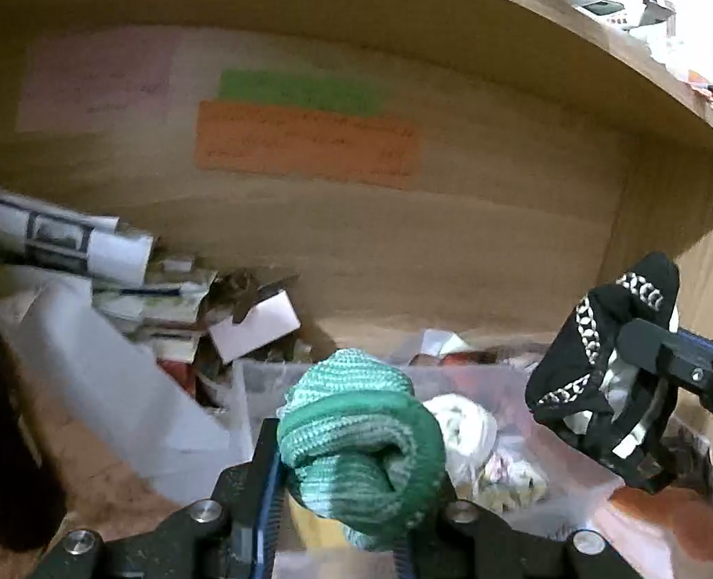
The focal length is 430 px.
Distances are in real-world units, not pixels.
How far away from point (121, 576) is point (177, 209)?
0.348 meters

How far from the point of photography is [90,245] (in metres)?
0.225

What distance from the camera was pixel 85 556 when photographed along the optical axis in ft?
0.179

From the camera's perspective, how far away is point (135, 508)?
0.726ft

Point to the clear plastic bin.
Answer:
(259, 393)

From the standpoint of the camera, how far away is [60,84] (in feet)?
0.899

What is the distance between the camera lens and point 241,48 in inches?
12.48

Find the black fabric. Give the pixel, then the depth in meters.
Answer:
(591, 361), 0.151 meters

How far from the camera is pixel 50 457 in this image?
212 mm

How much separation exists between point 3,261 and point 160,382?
5.66 inches

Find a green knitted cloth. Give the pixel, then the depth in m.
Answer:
[359,441], 0.083 m

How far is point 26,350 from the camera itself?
0.188 meters

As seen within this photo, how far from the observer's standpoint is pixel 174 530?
0.066m

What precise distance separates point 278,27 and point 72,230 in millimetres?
223

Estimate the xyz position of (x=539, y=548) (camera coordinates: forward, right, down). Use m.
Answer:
(0.067, 0.037, 0.050)

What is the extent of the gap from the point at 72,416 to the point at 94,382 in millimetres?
42

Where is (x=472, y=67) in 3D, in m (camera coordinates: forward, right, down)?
(0.347, 0.109, -0.207)

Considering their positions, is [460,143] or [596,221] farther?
[596,221]

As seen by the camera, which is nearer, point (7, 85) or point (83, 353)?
point (83, 353)

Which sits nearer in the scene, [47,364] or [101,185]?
[47,364]
